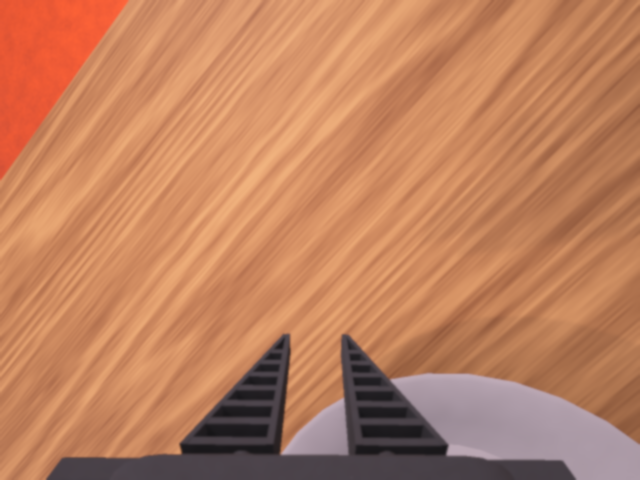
The camera is separated from the surface at (276, 223) by 18.1 centimetres.
The surface at (73, 308) appears at a camera distance of 21.2 centimetres.
Weighing the surface at (512, 70) against the surface at (141, 342) for camera distance, the nearer is the surface at (512, 70).
By my estimate, the surface at (438, 155) is 16.2 centimetres from the camera.
For the surface at (309, 380) versus the surface at (14, 72), closer to the camera is the surface at (309, 380).
